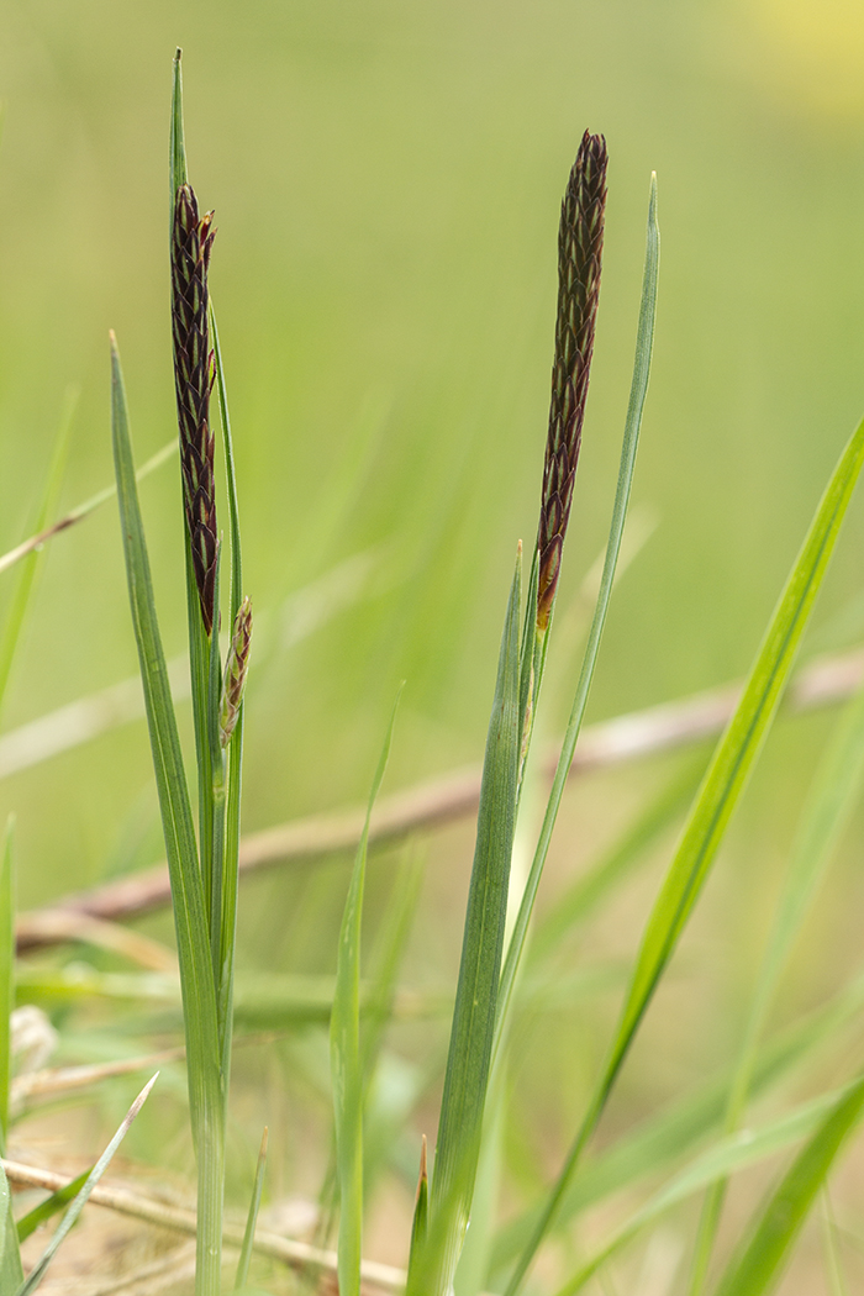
Query: I'm trying to figure out how much farther back pixel <831, 794> is than pixel <200, 988>. Any idea, in m?
Result: Roughly 0.033 meters.
Query: What distance separates the thin grass blade at <599, 610> from the dark flower spike at <572, 353>, in m?
Result: Roughly 0.018 meters.
Query: Tell me the distance from the viewpoint to the thin grass blade at <599, 610>. (in m)
Result: Roughly 0.094 meters.
Query: what is distance of the dark flower spike at <572, 353> to the camera
(in m)
Result: Roughly 0.084 meters.
Query: What's the spatial distance between pixel <831, 794> and pixel <493, 879>, in m?
Result: Roughly 0.044 meters.
